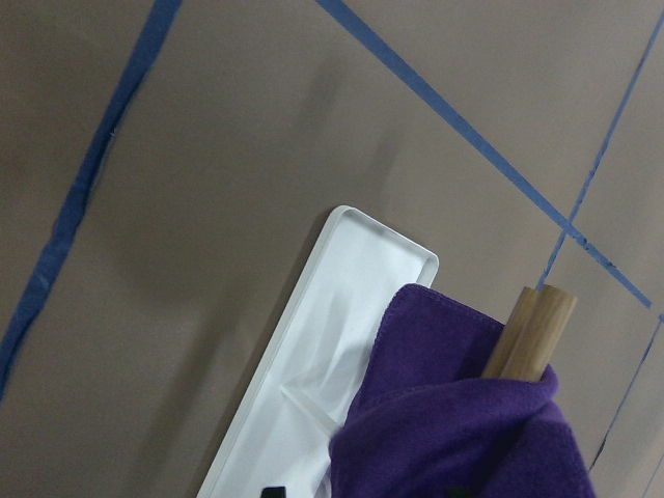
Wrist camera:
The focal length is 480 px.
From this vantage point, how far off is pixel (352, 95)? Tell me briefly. Depth: 0.276 m.
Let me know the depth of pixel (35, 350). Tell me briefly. Depth: 0.214 m.
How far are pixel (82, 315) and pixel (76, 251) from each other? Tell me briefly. approx 0.031 m
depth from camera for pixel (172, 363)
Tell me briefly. I'd say 0.257 m.
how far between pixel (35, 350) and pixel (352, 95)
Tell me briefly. I'd say 0.205 m.
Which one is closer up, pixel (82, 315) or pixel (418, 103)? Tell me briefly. Pixel (82, 315) is in front.
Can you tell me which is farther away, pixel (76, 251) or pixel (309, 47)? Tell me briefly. Pixel (309, 47), it's more distant.
